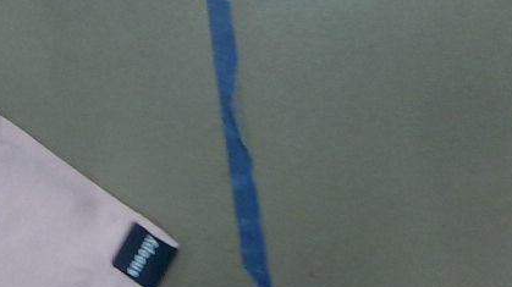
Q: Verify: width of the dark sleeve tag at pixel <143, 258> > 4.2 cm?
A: no
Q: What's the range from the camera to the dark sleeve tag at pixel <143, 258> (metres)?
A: The depth is 0.23 m.
